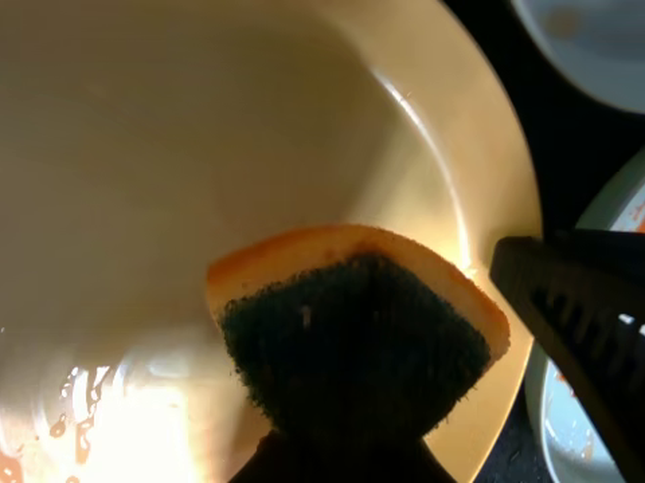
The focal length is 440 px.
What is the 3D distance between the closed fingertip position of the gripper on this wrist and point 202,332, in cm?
3.5

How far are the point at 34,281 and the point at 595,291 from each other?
4.51 inches

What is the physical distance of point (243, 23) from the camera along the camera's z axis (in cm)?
8.5

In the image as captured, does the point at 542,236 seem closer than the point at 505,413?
Yes

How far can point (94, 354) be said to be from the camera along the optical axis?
9.5cm

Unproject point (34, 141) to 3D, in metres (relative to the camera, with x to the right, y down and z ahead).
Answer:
(-0.051, -0.018, 0.078)

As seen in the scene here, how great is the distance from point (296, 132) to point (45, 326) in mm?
65

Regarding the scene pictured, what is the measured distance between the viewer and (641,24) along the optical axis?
122mm

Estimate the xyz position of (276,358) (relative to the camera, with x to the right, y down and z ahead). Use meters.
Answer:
(-0.007, 0.017, 0.065)

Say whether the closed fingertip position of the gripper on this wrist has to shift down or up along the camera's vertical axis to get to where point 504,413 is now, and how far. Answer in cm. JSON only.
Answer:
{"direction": "down", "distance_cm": 2.4}

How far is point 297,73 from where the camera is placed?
0.09m

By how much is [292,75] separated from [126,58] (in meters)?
0.03

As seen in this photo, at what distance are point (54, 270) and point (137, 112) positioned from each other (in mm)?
35

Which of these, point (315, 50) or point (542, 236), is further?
point (542, 236)

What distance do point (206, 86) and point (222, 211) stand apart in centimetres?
2.6

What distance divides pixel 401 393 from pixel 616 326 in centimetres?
5.9

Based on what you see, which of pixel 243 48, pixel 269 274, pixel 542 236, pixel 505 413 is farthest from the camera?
pixel 505 413

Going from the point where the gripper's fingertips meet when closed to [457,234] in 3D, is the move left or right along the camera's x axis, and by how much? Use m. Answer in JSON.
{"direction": "right", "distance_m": 0.035}

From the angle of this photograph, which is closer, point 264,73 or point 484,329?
point 484,329

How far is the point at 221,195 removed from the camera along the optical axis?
94 millimetres

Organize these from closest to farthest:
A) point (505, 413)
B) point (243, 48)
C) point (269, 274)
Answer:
point (269, 274), point (243, 48), point (505, 413)

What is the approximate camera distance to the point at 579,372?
98 mm

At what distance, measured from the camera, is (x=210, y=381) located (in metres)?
0.11

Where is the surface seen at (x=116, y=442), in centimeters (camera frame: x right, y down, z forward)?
(-4.8, 4.7, 10.3)

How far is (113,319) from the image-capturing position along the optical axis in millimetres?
94

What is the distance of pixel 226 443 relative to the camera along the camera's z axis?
11.6cm

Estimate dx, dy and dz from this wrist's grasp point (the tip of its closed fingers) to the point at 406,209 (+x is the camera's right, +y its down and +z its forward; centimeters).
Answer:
(1.9, -4.2, 1.9)
